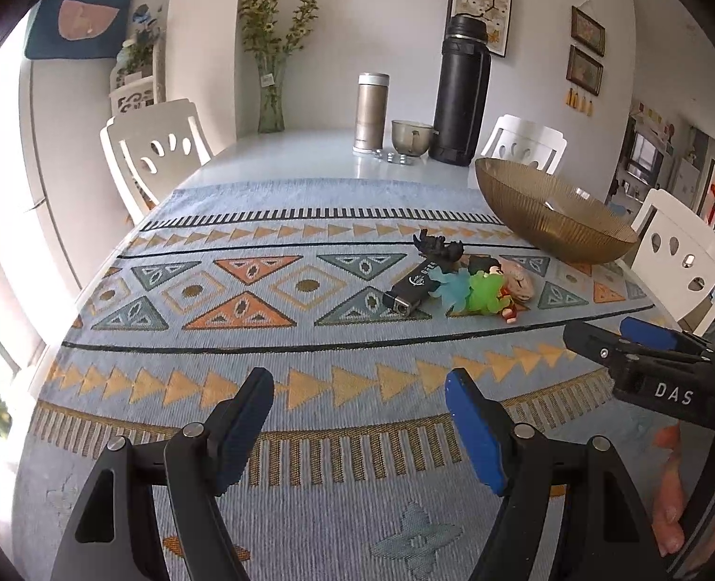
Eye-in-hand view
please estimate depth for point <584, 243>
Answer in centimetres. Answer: ~24.0 cm
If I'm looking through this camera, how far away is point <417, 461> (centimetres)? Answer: ~12.8 cm
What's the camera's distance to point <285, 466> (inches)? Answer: ~4.8 in
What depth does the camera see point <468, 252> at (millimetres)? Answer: ~294 mm
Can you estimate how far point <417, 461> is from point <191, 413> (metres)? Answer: ~0.127 m
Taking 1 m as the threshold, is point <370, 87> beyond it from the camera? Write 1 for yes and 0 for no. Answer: 0
